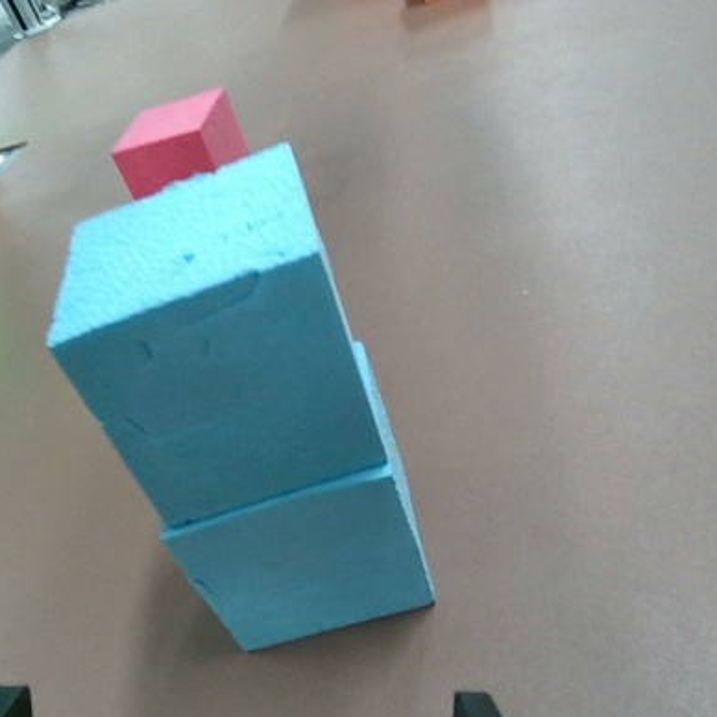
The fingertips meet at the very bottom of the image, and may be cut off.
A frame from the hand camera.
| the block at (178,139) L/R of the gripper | left |
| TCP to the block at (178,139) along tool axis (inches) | 10.7 |
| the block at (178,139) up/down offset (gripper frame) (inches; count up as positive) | 8.1 |
